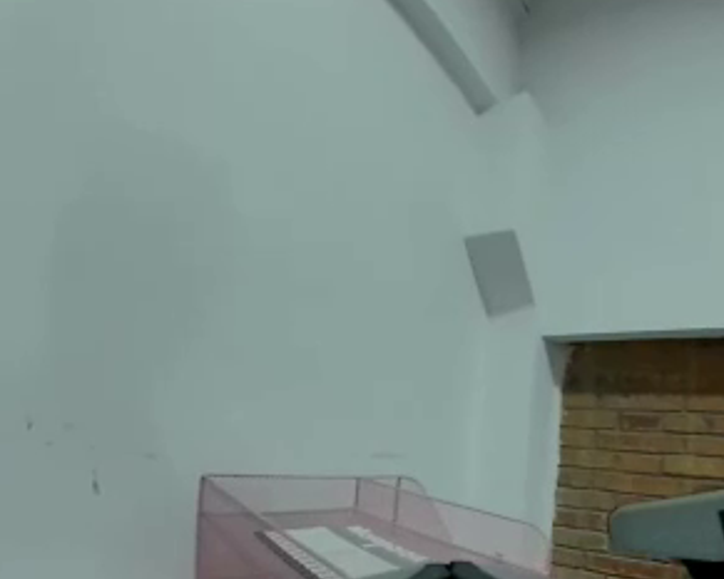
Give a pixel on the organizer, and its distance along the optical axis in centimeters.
column 252, row 530, 24.2cm
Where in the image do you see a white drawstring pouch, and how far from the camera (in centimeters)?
not in frame
